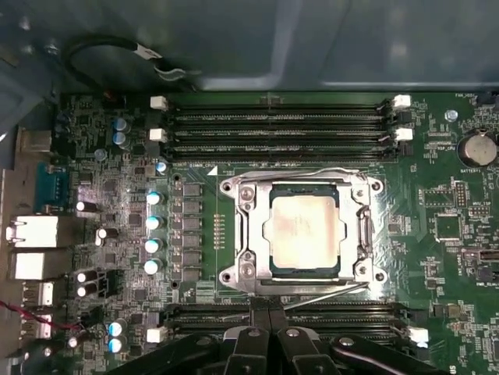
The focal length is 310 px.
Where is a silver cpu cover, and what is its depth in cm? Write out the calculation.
Pixel: (309, 230)
Edges: (234, 234), (371, 228)
Apparent size = sqrt((371 - 234)^2 + (234 - 228)^2) = 137 px
Actual size: about 8.3 cm
Depth = focal length * actual size / apparent size = 310 * 8.3 / 137 = 18.8 cm
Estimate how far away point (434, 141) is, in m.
0.199
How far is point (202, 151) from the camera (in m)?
0.195
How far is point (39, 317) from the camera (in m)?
0.156
